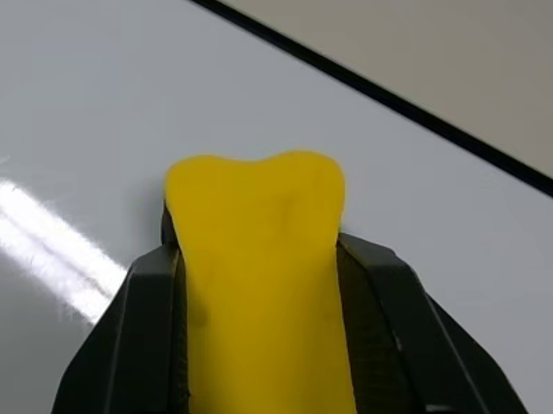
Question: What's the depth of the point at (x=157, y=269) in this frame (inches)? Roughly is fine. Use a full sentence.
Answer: From the lens, the point at (x=157, y=269) is about 3in away.

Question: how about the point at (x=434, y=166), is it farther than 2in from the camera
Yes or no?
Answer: Yes

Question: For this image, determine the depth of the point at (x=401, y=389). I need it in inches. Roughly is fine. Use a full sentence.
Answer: The estimated depth of the point at (x=401, y=389) from the camera is 3in.

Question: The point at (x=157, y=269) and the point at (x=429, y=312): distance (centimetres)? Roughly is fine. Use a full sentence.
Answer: The actual distance between the point at (x=157, y=269) and the point at (x=429, y=312) is close to 4cm.

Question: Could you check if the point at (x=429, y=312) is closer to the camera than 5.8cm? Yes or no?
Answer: No

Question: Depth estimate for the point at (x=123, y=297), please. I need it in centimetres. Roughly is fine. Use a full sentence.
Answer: Looking through the camera, the point at (x=123, y=297) is about 8cm away.

